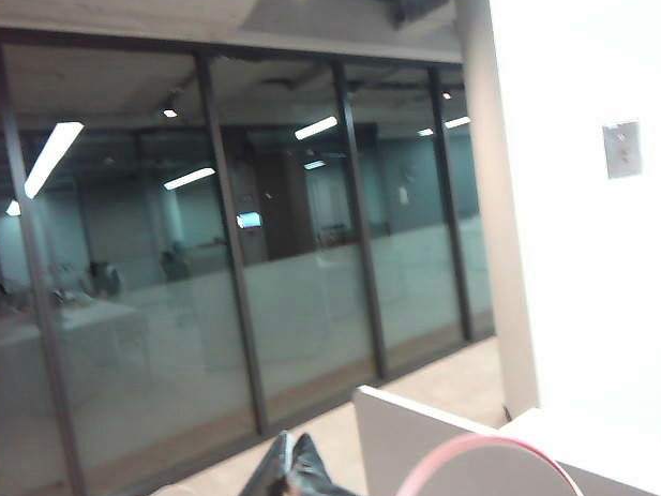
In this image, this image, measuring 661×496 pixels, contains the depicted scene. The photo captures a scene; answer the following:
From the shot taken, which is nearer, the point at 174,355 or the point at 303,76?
the point at 174,355

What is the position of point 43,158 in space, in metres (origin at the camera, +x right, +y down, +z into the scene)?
(-1.538, -0.483, 2.638)

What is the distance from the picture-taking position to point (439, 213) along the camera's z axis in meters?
4.26

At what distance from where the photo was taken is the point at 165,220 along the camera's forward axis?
300.7cm

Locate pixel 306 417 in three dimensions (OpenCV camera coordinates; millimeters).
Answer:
(-162, 1163, 3368)

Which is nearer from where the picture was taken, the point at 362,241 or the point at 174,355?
the point at 174,355

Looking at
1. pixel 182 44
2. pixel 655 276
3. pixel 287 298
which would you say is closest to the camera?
pixel 655 276

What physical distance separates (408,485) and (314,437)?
2.70m

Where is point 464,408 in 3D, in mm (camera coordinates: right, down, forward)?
(864, 1036, 3152)

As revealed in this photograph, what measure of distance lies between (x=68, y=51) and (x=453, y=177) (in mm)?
3032

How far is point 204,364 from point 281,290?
0.69 metres

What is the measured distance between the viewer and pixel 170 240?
3.00 m

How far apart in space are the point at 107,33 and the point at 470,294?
3.38m

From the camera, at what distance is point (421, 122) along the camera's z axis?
13.780ft

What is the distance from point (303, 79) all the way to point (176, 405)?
2.40 m

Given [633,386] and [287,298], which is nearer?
[633,386]

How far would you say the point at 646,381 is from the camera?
1.84m

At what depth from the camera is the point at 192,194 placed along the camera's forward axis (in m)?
3.11

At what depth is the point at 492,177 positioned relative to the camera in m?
2.19

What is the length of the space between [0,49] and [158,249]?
1.29 m

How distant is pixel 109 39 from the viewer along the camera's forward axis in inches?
104.52

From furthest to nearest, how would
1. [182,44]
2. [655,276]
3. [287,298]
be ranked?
[287,298], [182,44], [655,276]

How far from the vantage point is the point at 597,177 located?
1802 millimetres
